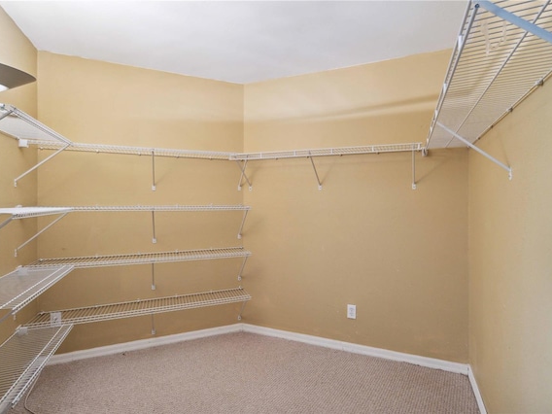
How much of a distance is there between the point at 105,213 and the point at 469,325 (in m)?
2.64

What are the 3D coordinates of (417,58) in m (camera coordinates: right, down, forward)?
(0.97, -1.01, 2.14)

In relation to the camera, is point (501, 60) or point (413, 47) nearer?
point (501, 60)

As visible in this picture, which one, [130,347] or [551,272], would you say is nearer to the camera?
[551,272]

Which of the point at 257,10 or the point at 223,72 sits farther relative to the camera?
the point at 223,72

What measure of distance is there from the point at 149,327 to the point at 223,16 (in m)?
2.24

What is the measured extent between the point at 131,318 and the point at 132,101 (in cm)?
164

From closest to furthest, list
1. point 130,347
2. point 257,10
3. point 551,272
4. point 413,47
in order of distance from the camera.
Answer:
point 551,272 < point 257,10 < point 413,47 < point 130,347

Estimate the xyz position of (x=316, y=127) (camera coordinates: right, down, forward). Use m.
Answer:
(0.32, -0.62, 2.47)

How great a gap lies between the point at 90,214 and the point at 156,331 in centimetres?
103

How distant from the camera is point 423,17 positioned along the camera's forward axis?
1732 millimetres

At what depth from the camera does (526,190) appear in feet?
3.56

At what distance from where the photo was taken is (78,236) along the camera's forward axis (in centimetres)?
235

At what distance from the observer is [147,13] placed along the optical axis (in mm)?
1770

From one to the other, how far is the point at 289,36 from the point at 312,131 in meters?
0.73

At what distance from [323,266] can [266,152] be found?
40.2 inches

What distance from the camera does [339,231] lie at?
2.40 metres

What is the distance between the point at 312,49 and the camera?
2109 millimetres

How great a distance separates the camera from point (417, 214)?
2.16m

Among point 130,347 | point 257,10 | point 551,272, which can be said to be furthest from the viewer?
point 130,347

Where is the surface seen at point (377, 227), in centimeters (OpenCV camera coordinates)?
(74, 15, 228)

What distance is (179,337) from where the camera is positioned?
2.58 metres

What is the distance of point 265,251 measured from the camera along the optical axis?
266cm
